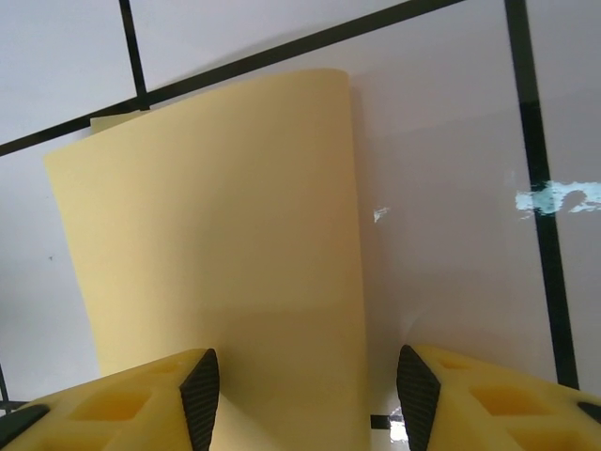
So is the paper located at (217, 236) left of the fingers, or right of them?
Left.

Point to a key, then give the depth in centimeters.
This photo doesn't show any key.

